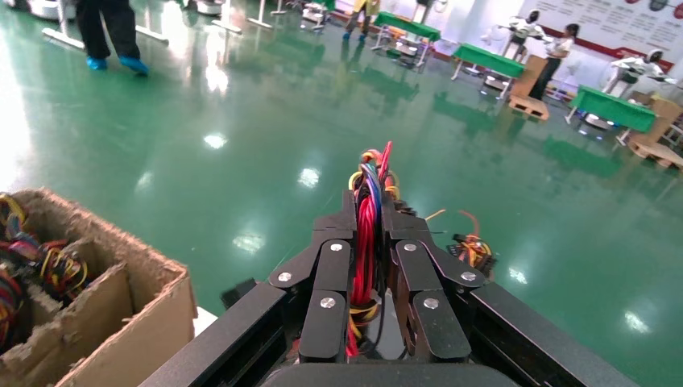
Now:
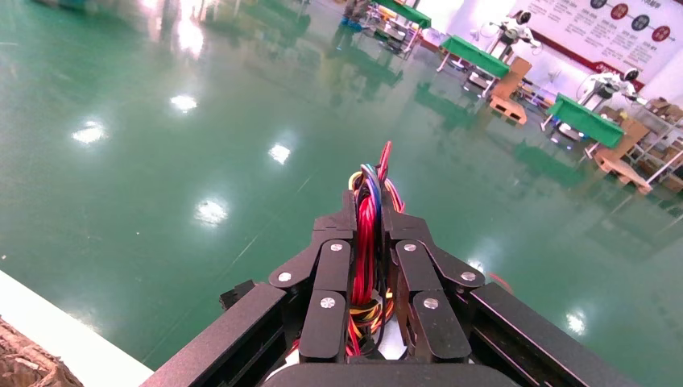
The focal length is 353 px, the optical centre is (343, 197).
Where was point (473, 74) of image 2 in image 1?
[489, 78]
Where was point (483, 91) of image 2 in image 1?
[501, 93]
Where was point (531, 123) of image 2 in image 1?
[555, 118]
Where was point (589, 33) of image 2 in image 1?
[605, 21]
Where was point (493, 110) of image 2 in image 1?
[513, 109]
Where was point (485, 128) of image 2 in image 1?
[507, 129]
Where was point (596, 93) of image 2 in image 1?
[620, 79]
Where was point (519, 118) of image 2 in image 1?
[541, 114]
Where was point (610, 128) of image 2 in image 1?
[640, 112]
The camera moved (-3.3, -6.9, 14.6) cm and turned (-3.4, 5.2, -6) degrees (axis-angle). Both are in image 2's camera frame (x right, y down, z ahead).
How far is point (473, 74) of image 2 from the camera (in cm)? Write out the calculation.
Same point in image 1: (489, 78)
Lens distortion: small
Without the rotation = (489, 78) rotated by (3.4, -5.2, 6) degrees = (468, 73)
Parallax in x = 468 − 473 = -5 px, too small to triangulate
Depth ≈ 571.7 cm
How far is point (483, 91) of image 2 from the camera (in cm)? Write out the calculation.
Same point in image 1: (501, 93)
Lens distortion: small
Without the rotation = (501, 93) rotated by (3.4, -5.2, 6) degrees = (477, 89)
Parallax in x = 477 − 483 = -6 px, too small to triangulate
Depth ≈ 552.2 cm
